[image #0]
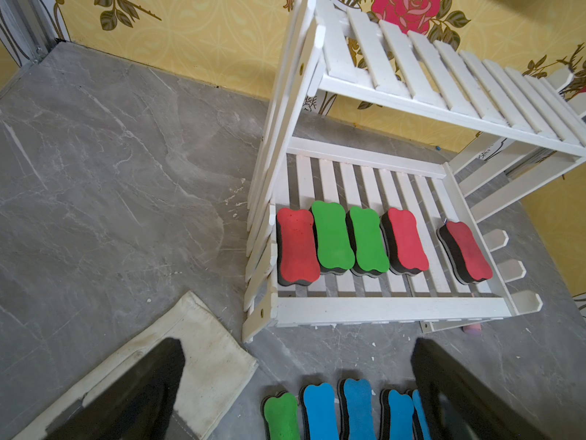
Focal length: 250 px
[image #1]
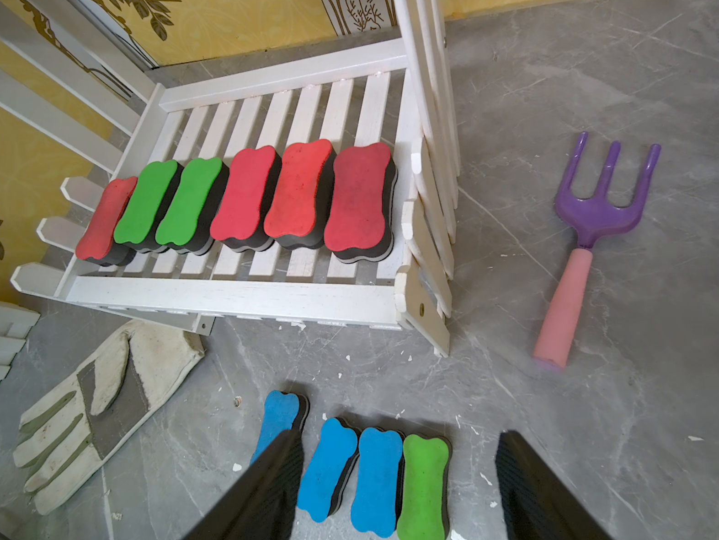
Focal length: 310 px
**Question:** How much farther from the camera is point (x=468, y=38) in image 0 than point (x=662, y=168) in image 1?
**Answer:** 218 mm

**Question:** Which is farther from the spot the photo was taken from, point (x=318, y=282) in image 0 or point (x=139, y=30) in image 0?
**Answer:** point (x=139, y=30) in image 0

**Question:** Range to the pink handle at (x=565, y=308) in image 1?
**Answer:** 241 mm

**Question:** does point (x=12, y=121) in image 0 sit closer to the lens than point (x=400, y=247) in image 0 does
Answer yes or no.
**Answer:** no

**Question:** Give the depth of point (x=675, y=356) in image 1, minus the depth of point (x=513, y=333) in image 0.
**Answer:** -233 mm

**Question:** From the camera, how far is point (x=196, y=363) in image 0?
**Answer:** 285 mm

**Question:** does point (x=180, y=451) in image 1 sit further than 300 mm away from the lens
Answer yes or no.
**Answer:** yes

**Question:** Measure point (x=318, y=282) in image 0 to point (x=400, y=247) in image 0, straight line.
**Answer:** 99 mm

